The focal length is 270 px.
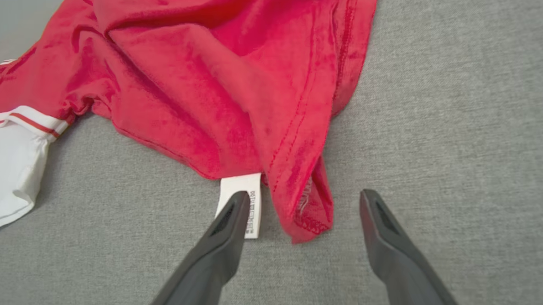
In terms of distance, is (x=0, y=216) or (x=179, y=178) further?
(x=0, y=216)

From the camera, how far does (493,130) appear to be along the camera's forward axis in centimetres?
10.5

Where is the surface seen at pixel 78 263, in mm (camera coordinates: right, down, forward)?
(-113, 65, 171)

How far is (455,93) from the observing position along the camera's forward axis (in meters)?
0.117

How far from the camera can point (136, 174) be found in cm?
17.7

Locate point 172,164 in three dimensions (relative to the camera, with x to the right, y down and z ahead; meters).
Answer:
(-0.057, 0.007, 0.168)

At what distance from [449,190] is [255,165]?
0.282ft

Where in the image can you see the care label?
[240,184]

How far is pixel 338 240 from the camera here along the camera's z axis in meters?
0.118

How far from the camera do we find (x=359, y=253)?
11.4cm

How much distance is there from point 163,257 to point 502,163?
0.531 ft

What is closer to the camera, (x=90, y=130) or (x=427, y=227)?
(x=427, y=227)

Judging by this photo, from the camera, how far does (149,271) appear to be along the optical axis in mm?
147

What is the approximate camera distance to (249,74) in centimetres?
13.6

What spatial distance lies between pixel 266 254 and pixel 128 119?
0.112 metres

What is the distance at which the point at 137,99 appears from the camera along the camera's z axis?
17.1 centimetres

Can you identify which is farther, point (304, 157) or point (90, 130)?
point (90, 130)

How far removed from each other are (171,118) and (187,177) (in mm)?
35
